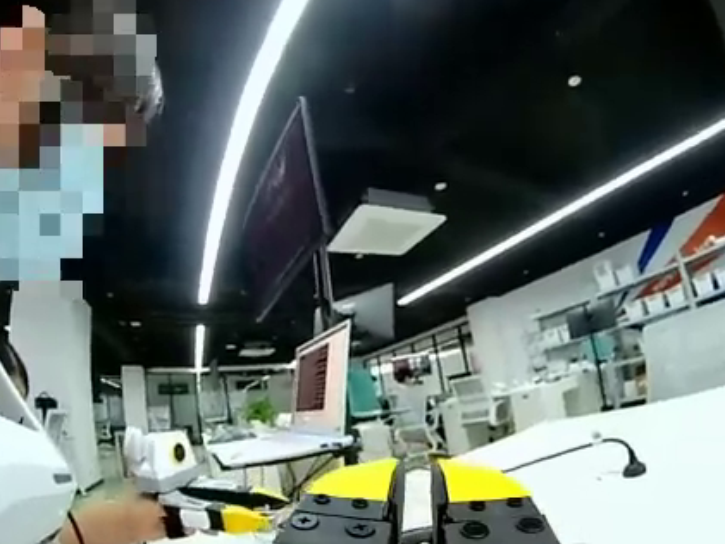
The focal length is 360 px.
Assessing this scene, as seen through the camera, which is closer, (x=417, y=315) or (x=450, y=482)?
(x=450, y=482)

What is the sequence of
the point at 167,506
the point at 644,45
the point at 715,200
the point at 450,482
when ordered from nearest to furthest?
the point at 450,482 < the point at 167,506 < the point at 644,45 < the point at 715,200

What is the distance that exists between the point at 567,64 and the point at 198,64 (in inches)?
103.54

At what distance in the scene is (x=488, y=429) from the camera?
11.764ft

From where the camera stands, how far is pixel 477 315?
5721 mm

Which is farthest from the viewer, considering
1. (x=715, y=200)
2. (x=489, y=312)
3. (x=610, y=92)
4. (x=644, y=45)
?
(x=489, y=312)

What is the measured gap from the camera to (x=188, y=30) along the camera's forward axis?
5.522 ft

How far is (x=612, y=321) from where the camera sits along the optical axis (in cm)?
319.8

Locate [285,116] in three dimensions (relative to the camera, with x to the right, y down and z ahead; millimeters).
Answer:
(-618, -1180, 2552)

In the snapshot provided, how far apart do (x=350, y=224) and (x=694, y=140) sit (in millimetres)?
3507

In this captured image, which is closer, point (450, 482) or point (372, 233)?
point (450, 482)

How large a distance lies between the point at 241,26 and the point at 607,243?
5553 millimetres

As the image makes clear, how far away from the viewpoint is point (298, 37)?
6.336 ft

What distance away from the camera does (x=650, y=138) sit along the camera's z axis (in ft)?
9.194

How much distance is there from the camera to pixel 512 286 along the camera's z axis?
568.9cm

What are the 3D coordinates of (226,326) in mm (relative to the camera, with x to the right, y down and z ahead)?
(-2264, 851, 5665)

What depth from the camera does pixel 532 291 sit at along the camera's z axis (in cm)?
549.8

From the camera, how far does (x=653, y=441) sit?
44.3 centimetres

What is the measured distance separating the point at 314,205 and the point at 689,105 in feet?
12.992

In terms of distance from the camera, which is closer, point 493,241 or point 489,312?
point 493,241

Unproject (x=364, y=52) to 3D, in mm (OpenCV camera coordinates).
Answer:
(-42, -1461, 2108)

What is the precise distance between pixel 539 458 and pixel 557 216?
12.020 feet

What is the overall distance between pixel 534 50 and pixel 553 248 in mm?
3479
